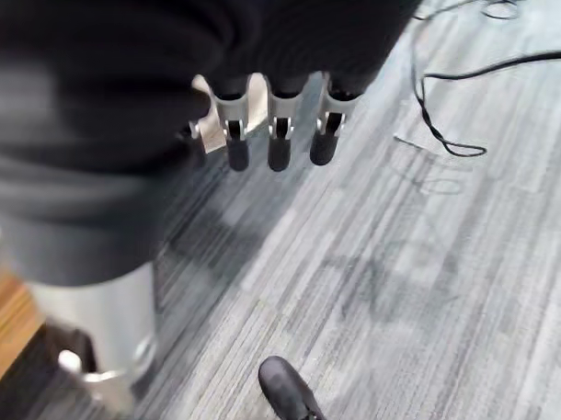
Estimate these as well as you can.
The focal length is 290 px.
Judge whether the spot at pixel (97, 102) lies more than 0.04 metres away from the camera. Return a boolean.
true

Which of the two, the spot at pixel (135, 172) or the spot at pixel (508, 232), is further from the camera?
The spot at pixel (508, 232) is the farther one.

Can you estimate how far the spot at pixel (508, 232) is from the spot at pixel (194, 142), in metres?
The distance is about 0.673 metres.

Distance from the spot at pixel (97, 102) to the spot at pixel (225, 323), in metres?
Around 0.523 metres, point to point.

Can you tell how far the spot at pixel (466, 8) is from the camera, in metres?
0.783 metres from the camera.

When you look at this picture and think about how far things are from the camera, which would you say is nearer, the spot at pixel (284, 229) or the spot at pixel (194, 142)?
The closer one is the spot at pixel (194, 142).

